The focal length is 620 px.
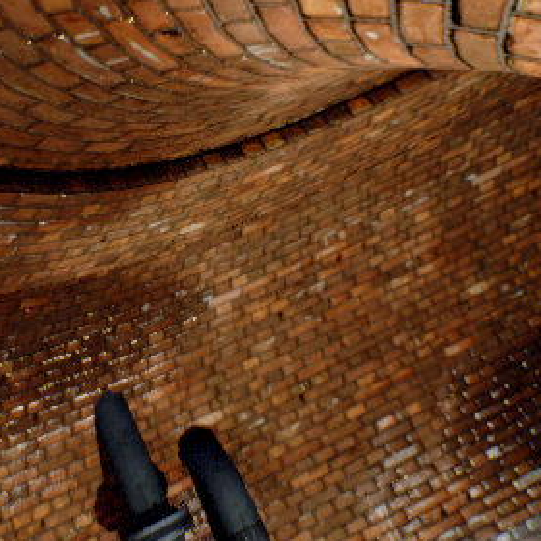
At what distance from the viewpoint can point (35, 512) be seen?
13.0ft

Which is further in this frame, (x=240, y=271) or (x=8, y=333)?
(x=240, y=271)

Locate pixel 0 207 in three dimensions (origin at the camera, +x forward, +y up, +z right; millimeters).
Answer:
(2146, 234, -999)

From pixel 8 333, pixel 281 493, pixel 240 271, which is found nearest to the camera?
pixel 8 333

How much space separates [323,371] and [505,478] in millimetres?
1621

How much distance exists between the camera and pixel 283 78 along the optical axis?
70.9 inches

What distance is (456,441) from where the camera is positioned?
526 centimetres

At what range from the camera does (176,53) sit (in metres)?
1.50

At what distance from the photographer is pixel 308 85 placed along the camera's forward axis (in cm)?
234

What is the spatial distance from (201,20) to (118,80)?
0.45m

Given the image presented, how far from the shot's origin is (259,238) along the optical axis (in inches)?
162

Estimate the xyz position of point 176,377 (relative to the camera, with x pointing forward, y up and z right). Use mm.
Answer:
(4421, -751, -693)

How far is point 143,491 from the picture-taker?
3962 mm

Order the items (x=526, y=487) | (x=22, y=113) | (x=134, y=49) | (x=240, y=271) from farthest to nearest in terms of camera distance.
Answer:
(x=526, y=487)
(x=240, y=271)
(x=22, y=113)
(x=134, y=49)

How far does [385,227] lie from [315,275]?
610mm

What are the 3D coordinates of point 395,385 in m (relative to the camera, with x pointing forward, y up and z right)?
(5.19, -0.88, 0.94)

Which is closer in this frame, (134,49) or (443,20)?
(443,20)

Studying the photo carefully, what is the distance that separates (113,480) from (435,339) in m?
2.72

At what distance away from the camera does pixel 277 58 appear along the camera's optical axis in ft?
5.01

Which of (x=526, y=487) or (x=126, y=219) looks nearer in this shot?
(x=126, y=219)

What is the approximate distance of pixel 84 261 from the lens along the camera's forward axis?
2993 millimetres

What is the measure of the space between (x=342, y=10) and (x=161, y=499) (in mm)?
3524

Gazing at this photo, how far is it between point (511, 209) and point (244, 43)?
411cm
